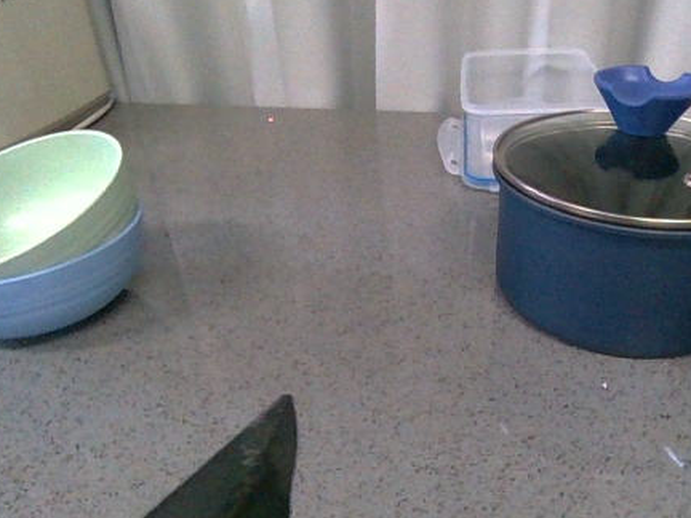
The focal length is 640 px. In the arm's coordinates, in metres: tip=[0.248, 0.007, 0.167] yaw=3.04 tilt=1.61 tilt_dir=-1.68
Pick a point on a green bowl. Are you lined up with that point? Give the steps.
Green bowl: at (42, 202)
Where the gripper would land if lowered vertically: below the picture
Offset right in the picture: about -0.274 m
Offset up in the picture: about 0.315 m
Picture right, in the arm's axes = (cos(yaw), sin(yaw)) = (cos(3.04), sin(3.04)) = (-0.995, 0.101)
Picture up, in the arm's axes = (-sin(yaw), cos(yaw)) = (-0.101, -0.995)
Move = offset right * picture right + offset up * picture up = -0.274 * (-0.995, 0.101) + 0.315 * (-0.101, -0.995) = (0.241, -0.341) m
Target = tip + move = (0.248, 0.007) + (0.241, -0.341) = (0.489, -0.334) m
Distance to move = sqrt(0.241^2 + (-0.341)^2) = 0.418 m
Lined up (within 0.02 m)? 0.418 >= 0.02, so no
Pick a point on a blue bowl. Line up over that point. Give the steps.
Blue bowl: at (45, 301)
Where the gripper would land if lowered vertically: below the picture
Offset right in the picture: about -0.220 m
Offset up in the picture: about 0.211 m
Picture right, in the arm's axes = (cos(yaw), sin(yaw)) = (cos(3.04), sin(3.04)) = (-0.995, 0.101)
Picture up, in the arm's axes = (-sin(yaw), cos(yaw)) = (-0.101, -0.995)
Move = offset right * picture right + offset up * picture up = -0.220 * (-0.995, 0.101) + 0.211 * (-0.101, -0.995) = (0.198, -0.232) m
Target = tip + move = (0.248, 0.007) + (0.198, -0.232) = (0.446, -0.225) m
Distance to move = sqrt(0.198^2 + (-0.232)^2) = 0.305 m
Lined up before the move (within 0.02 m)? 0.305 >= 0.02, so no
